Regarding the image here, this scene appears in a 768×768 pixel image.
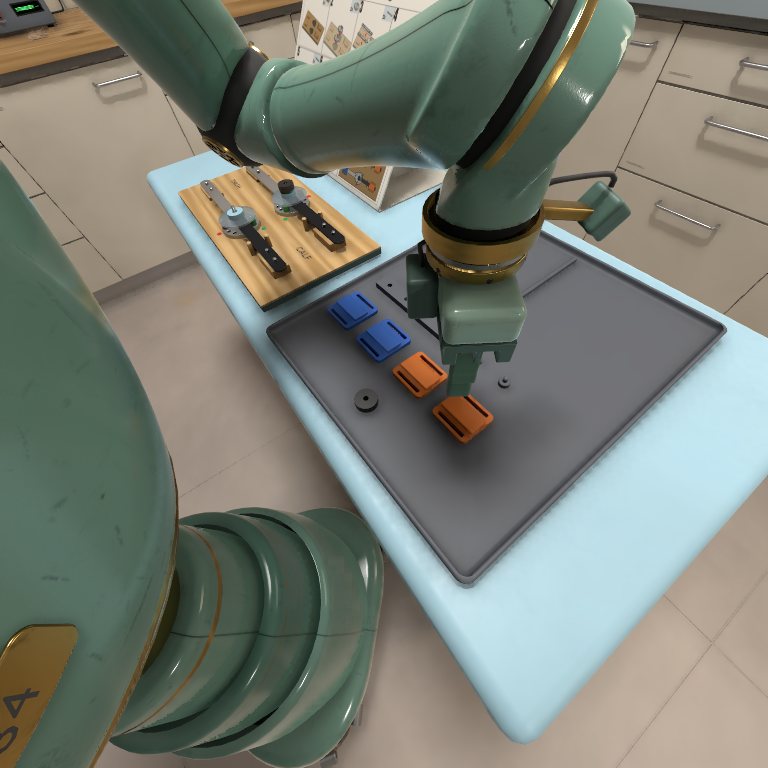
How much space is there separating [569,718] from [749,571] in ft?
2.110

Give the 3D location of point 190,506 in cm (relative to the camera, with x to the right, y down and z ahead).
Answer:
(-65.3, 41.3, 114.4)

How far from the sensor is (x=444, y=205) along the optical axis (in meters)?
0.177

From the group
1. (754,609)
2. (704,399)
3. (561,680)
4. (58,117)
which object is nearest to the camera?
(561,680)

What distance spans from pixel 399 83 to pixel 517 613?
37.9cm

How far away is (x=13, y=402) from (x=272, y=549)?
1.292 feet

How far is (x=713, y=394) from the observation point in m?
0.393

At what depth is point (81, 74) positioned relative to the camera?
1.186m

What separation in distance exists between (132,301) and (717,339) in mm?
2196

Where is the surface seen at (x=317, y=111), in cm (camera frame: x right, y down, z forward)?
(-4.3, -17.5, 21.7)

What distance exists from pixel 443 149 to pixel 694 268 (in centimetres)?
159.6

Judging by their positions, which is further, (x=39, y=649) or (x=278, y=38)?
(x=278, y=38)

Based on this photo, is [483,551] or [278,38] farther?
[278,38]

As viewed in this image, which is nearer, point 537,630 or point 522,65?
point 522,65

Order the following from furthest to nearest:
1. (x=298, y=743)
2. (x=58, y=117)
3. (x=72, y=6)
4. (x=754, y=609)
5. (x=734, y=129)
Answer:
(x=72, y=6) > (x=58, y=117) > (x=734, y=129) > (x=754, y=609) > (x=298, y=743)

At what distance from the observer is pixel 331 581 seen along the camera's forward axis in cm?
54.0

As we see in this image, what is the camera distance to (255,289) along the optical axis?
1.728 feet

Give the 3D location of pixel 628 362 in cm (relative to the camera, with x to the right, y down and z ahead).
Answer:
(30.1, -2.6, 41.8)

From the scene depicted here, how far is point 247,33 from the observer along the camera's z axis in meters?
1.358

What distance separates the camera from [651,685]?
823 mm

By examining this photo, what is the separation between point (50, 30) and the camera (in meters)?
1.199

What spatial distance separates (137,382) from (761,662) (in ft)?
4.647

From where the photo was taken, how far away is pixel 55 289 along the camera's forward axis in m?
0.137
